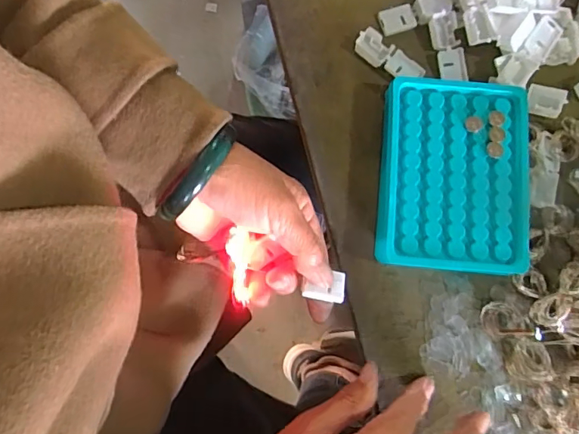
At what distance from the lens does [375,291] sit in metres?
0.329

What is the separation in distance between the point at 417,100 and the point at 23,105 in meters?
0.242

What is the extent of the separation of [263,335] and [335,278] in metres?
0.744

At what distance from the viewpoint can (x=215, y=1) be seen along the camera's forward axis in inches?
43.70

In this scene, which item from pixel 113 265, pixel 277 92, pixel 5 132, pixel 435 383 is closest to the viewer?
pixel 5 132

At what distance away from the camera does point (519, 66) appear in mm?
347

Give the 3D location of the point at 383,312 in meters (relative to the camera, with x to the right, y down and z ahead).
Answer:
(0.065, 0.066, 0.327)

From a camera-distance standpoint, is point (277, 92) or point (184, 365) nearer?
point (184, 365)

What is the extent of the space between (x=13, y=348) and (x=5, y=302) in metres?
0.018

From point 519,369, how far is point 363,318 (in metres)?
0.107

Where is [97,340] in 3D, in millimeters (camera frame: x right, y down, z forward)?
(-78, 50, 192)

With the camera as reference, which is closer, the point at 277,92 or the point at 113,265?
the point at 113,265

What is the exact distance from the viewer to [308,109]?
1.155 ft

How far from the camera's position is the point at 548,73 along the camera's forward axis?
0.358 metres

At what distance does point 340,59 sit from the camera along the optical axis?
356 mm

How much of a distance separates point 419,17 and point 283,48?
10.6cm

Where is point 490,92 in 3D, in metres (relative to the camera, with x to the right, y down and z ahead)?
(0.139, -0.086, 0.327)

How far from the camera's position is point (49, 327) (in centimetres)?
17.6

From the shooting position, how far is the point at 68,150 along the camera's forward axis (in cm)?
21.6

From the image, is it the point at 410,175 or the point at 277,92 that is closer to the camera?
the point at 410,175

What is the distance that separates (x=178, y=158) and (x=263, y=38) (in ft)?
2.341

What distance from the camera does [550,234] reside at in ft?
1.095

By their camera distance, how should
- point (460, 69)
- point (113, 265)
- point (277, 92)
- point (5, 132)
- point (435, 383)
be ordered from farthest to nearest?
point (277, 92) → point (460, 69) → point (435, 383) → point (113, 265) → point (5, 132)
